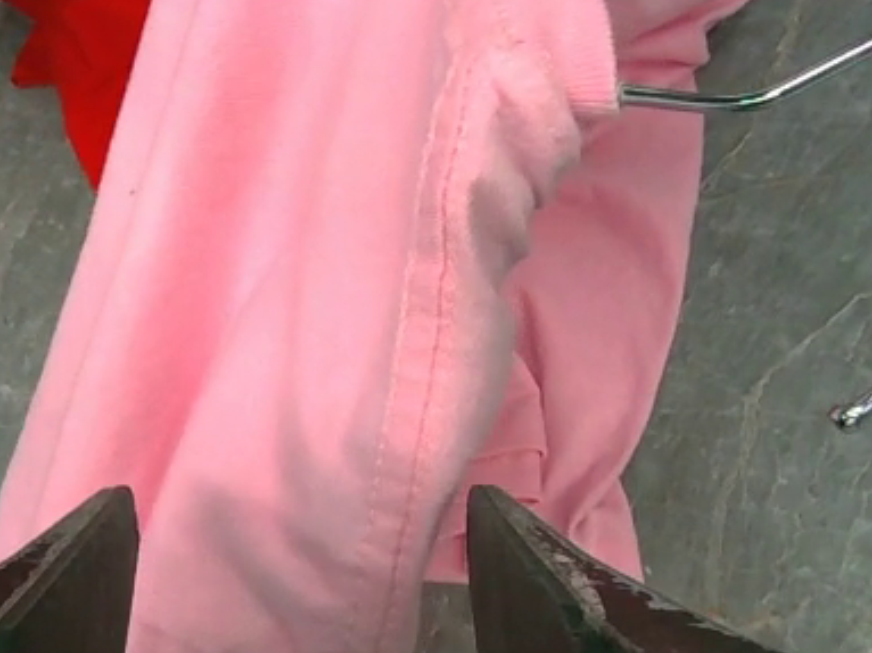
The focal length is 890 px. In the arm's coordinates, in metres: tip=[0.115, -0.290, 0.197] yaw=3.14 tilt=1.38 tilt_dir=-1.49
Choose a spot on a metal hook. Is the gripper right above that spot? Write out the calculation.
Metal hook: pixel (852, 415)
Spot straight below the gripper: (308, 514)
Error right in the picture ≈ 0.113 m
Error up in the picture ≈ 0.072 m
Picture right, in the arm's axes = (cos(yaw), sin(yaw)) = (cos(3.14), sin(3.14)) = (-1.000, 0.002)
Picture up, in the arm's axes = (-sin(yaw), cos(yaw)) = (-0.002, -1.000)
Move = error right × picture right + error up × picture up = 0.113 × (-1.000, 0.002) + 0.072 × (-0.002, -1.000) = (-0.113, -0.072) m
Target = tip + move = (0.115, -0.290) + (-0.113, -0.072) = (0.002, -0.362) m
Distance to move = √((-0.113)² + (-0.072)²) = 0.134 m
Lined up (within 0.02 m)? 0.134 ≥ 0.02, so no
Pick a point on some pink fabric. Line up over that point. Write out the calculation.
Pink fabric: pixel (331, 324)
Spot straight below the gripper: (308, 514)
Error right in the picture ≈ 0.008 m
Error up in the picture ≈ 0.033 m
Picture right, in the arm's axes = (cos(yaw), sin(yaw)) = (cos(3.14), sin(3.14)) = (-1.000, 0.002)
Picture up, in the arm's axes = (-sin(yaw), cos(yaw)) = (-0.002, -1.000)
Move = error right × picture right + error up × picture up = 0.008 × (-1.000, 0.002) + 0.033 × (-0.002, -1.000) = (-0.008, -0.033) m
Target = tip + move = (0.115, -0.290) + (-0.008, -0.033) = (0.107, -0.323) m
Distance to move = √((-0.008)² + (-0.033)²) = 0.034 m
Lined up before moving (within 0.02 m)? 0.034 ≥ 0.02, so no
